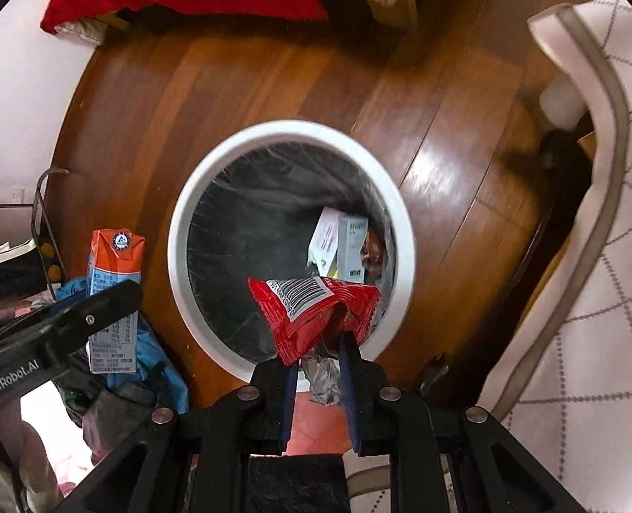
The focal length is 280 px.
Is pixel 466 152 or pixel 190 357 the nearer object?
pixel 466 152

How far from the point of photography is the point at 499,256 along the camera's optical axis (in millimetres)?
398

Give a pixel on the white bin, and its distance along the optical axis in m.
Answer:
[405,231], 0.197 m

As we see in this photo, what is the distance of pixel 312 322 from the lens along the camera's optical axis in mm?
109

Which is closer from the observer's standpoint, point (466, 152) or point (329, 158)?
point (329, 158)

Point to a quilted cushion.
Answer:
(618, 231)

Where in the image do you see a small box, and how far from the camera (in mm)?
(339, 240), 426 mm

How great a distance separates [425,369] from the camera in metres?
0.446

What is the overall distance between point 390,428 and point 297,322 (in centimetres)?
5.4

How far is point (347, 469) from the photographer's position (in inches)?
8.47

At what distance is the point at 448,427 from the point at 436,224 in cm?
41.6

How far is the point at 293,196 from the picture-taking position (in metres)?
0.394

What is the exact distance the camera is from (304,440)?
550 millimetres

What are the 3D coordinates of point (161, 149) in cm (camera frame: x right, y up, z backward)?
(-42.3, 29.8, -65.4)

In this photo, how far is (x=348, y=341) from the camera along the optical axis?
11.0 centimetres

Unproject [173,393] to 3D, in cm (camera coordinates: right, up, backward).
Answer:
(-35.3, -33.4, -57.1)

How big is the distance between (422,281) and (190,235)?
1.180 feet

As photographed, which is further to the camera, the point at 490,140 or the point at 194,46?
the point at 194,46

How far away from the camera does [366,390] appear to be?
0.082m

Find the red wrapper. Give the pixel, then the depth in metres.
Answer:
(316, 309), 0.111 metres

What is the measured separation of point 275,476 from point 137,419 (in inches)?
17.77
